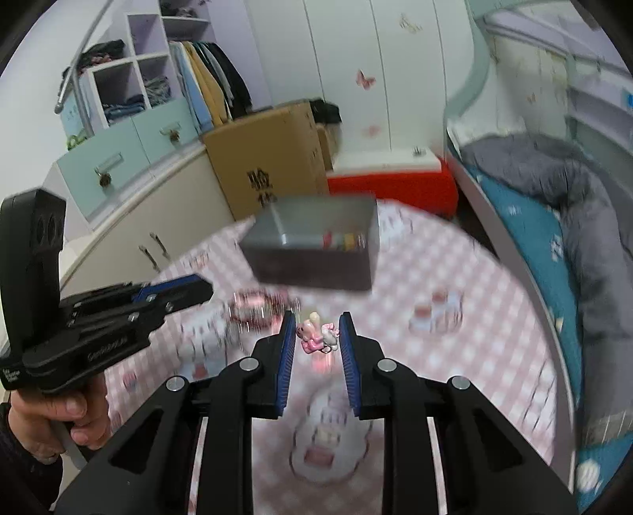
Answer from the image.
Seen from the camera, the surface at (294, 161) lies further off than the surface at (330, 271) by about 70.1 centimetres.
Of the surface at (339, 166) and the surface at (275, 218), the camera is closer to the surface at (275, 218).
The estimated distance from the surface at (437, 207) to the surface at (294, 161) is 90.6 centimetres.
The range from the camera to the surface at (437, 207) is 131.9 centimetres.
